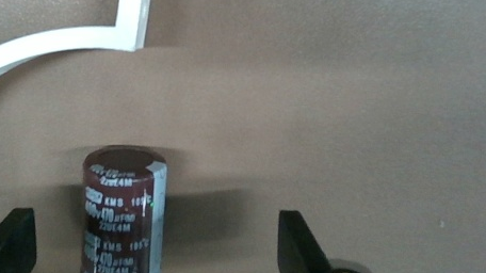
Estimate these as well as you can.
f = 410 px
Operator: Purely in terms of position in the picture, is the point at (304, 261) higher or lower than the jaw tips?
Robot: lower
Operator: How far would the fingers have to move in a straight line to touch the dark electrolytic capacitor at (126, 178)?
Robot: approx. 4.2 cm
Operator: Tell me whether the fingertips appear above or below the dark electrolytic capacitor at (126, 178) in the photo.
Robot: below
